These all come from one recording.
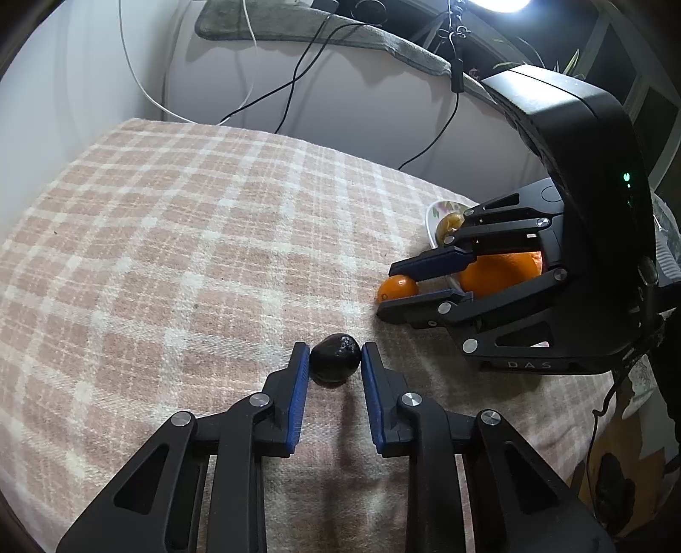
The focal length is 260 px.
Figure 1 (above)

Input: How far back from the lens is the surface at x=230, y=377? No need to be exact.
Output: 4 in
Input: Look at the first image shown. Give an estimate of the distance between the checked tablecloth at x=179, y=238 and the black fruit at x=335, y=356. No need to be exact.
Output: 5 in
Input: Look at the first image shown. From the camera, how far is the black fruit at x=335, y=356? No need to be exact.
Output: 5 in
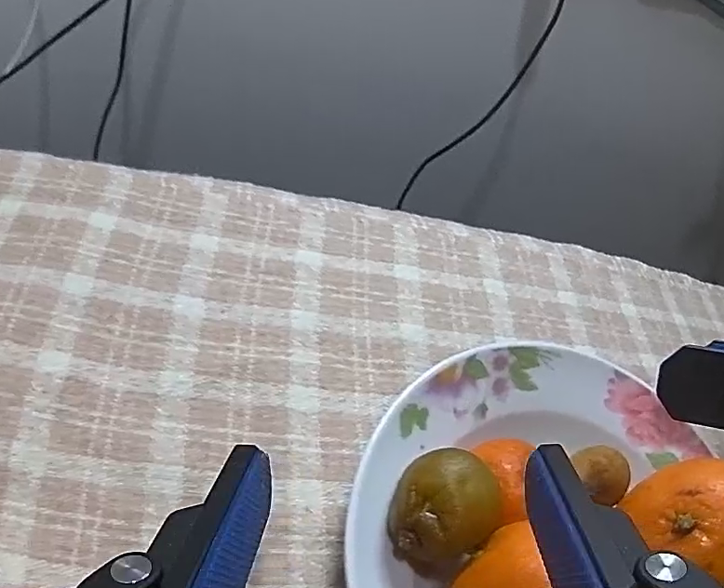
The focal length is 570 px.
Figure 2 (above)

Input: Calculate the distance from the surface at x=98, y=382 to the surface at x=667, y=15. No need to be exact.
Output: 18 in
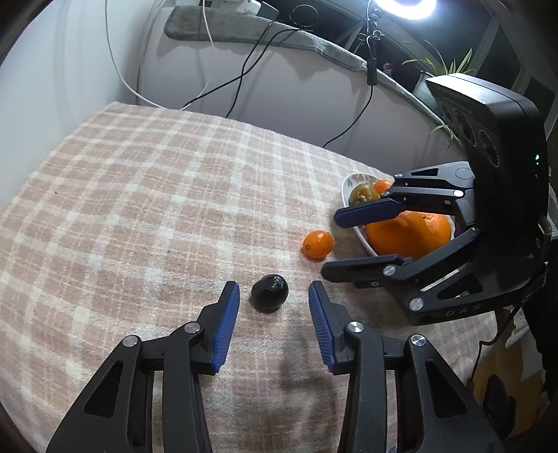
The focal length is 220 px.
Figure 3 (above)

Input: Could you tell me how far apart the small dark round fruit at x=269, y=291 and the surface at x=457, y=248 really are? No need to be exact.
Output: 5 in
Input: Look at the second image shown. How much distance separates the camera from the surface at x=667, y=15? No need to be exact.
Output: 14 in
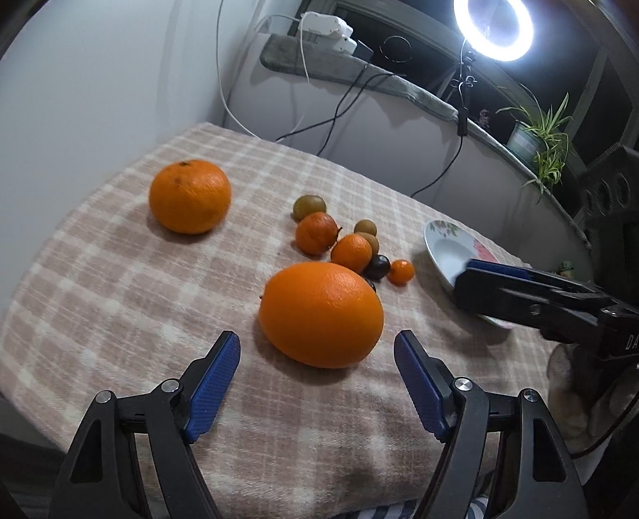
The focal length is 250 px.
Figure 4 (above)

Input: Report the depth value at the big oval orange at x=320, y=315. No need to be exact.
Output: 5 in
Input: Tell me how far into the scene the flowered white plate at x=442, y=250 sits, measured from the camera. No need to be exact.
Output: 12 in
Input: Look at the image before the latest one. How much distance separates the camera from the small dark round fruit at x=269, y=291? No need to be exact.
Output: 5 in
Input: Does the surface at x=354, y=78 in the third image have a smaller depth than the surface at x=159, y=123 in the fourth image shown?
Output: no
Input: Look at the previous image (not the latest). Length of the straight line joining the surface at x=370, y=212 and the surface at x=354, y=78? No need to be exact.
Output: 16 in
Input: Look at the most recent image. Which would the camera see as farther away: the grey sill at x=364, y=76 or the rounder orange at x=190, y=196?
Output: the grey sill
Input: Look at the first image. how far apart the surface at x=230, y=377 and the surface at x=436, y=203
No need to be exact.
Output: 9 in
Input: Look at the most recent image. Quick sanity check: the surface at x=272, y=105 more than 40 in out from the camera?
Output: no
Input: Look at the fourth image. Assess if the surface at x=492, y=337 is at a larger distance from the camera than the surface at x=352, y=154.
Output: no
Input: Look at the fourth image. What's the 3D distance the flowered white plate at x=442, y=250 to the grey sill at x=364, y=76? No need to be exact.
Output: 15 in
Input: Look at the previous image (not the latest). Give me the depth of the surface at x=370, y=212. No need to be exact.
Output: 6 in
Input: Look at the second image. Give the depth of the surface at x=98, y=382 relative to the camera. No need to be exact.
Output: 8 in
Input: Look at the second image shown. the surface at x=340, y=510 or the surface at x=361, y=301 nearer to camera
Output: the surface at x=340, y=510
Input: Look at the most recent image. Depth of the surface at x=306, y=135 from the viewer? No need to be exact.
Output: 20 in
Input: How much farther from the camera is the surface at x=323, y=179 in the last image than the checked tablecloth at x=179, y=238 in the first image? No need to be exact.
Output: 8 in
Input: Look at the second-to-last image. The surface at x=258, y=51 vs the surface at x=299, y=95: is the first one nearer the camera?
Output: yes
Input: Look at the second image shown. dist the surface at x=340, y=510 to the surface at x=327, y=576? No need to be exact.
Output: 1 in
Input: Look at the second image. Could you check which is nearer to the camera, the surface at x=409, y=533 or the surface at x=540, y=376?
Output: the surface at x=409, y=533
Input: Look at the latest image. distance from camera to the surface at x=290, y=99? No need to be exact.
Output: 18 in
